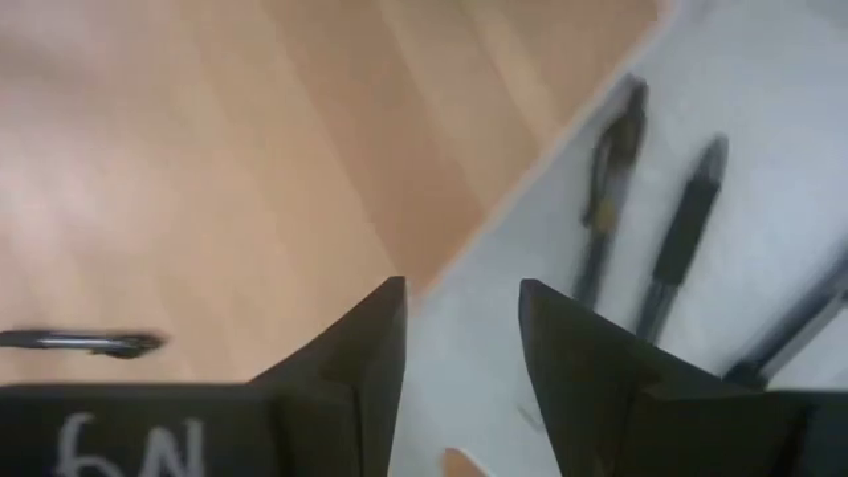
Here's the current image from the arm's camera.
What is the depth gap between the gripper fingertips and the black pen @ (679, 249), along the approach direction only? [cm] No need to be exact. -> About 5 cm.
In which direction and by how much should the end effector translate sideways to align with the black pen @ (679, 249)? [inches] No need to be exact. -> 3 in to the right.
